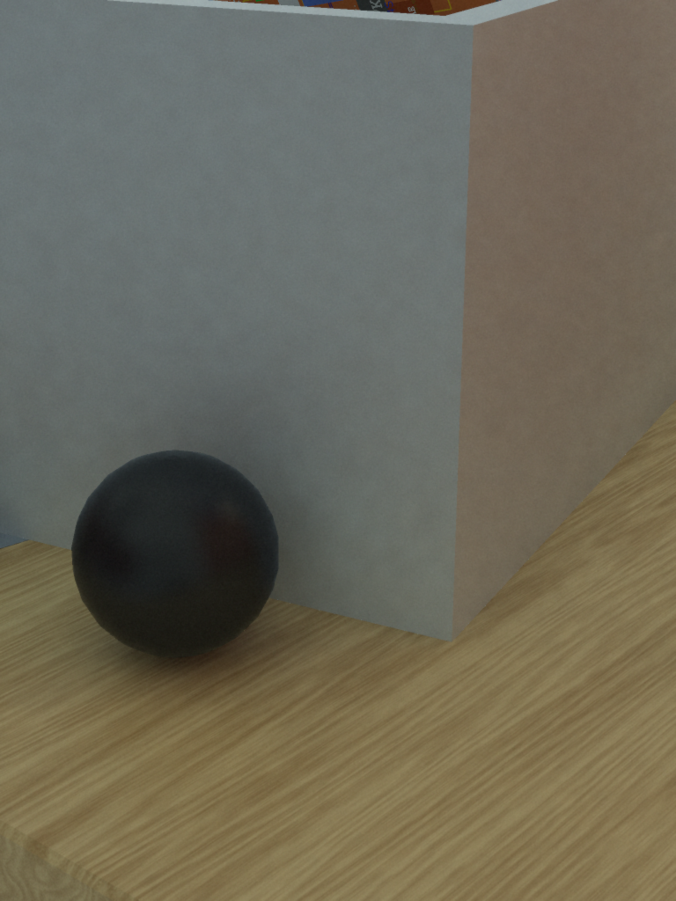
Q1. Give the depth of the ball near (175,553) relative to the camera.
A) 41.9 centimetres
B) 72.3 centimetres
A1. A) 41.9 centimetres

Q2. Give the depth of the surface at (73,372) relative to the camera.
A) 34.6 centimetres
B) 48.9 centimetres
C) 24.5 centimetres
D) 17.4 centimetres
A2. B) 48.9 centimetres

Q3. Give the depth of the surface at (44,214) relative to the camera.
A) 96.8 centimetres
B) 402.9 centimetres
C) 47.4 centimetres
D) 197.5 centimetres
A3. C) 47.4 centimetres

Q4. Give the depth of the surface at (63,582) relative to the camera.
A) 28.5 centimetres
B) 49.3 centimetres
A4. B) 49.3 centimetres

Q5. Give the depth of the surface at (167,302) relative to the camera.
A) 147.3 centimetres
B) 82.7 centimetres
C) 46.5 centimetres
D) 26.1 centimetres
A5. C) 46.5 centimetres

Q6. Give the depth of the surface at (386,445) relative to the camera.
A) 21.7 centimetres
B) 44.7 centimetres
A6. B) 44.7 centimetres

